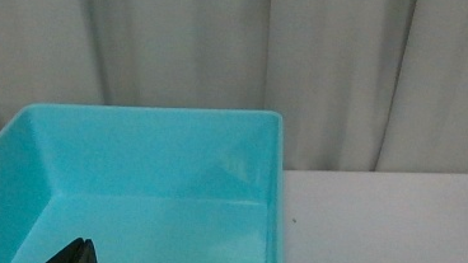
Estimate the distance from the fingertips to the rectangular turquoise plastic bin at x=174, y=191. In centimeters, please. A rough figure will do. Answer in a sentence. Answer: The gap between the jaw tips and the rectangular turquoise plastic bin at x=174, y=191 is about 42 centimeters.
